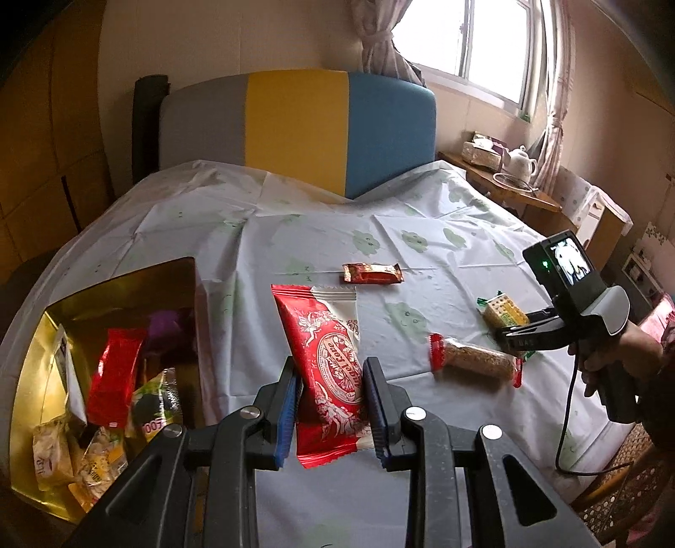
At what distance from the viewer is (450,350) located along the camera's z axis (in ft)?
0.804

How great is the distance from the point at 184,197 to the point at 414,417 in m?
0.641

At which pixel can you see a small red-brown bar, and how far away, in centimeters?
(371, 273), 33.4 centimeters

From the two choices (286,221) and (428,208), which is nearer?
(286,221)

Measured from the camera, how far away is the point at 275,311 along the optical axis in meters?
0.287

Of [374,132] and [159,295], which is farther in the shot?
[374,132]

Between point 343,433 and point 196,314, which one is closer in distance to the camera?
point 343,433

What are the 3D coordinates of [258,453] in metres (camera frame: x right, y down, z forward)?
(-0.021, 0.046, 0.063)

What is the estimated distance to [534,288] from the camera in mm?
372

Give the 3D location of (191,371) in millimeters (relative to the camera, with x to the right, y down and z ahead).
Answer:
(-137, 75, 220)

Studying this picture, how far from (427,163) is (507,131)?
33.43 inches

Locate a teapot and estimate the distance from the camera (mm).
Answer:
(521, 162), 818 mm

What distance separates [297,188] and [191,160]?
440 mm

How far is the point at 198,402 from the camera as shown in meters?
0.196

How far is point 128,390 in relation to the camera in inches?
6.66

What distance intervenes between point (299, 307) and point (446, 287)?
0.294m

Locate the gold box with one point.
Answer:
[38, 337]

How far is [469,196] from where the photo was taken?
731 mm

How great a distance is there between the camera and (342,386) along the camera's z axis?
0.104 m

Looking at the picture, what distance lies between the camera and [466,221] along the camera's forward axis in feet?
1.743
